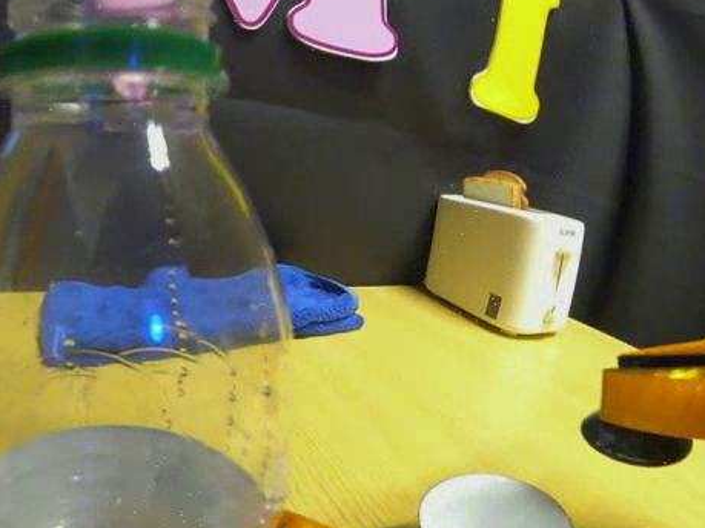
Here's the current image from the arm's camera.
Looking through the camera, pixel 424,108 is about 60.4 centimetres away.
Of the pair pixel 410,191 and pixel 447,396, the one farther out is pixel 410,191.
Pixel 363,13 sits 50.5 centimetres from the camera.
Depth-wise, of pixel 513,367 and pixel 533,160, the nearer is pixel 513,367.
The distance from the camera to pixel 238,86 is 46.0 centimetres.
